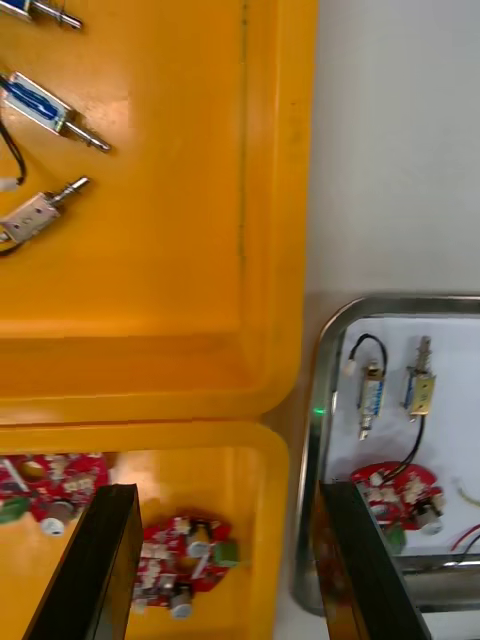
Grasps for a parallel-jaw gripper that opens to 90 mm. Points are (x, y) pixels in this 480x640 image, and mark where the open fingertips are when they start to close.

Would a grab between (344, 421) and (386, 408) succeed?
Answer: Yes

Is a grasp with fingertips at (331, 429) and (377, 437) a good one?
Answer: No

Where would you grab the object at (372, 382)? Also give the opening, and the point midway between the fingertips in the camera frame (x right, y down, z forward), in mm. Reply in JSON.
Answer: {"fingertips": [[339, 398], [387, 401]], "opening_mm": 35, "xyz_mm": [92, 62, 271]}

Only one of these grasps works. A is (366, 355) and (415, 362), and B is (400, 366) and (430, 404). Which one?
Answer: B

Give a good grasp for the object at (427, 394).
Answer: [[390, 377], [439, 381]]

